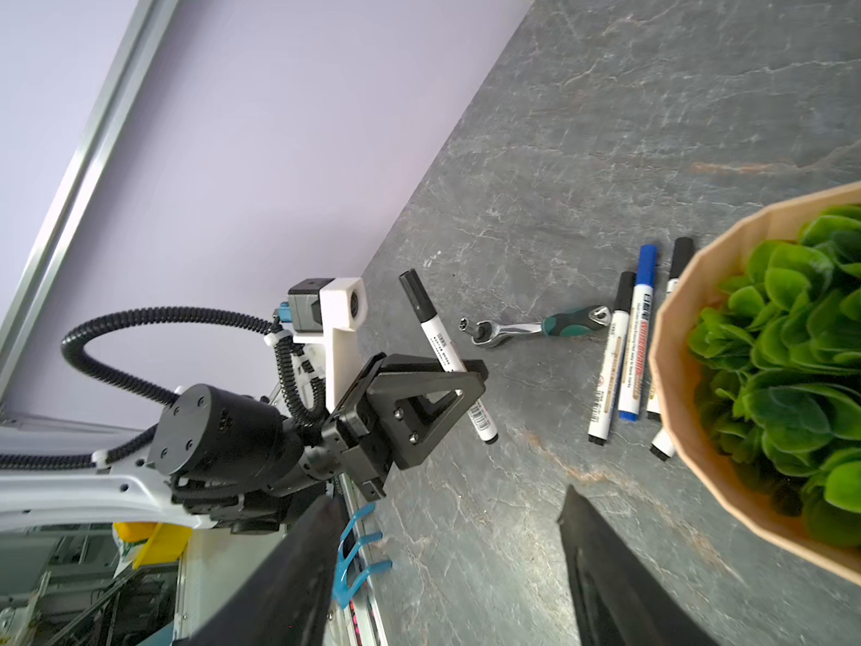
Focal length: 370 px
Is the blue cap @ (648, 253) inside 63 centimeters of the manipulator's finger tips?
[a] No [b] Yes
b
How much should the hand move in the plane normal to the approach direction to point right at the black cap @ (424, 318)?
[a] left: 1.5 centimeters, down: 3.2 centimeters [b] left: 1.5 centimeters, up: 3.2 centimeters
a
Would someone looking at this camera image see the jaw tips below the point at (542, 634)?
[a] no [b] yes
a
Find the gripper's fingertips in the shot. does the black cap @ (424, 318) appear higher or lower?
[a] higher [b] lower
a
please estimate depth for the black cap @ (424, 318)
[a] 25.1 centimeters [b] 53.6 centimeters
a
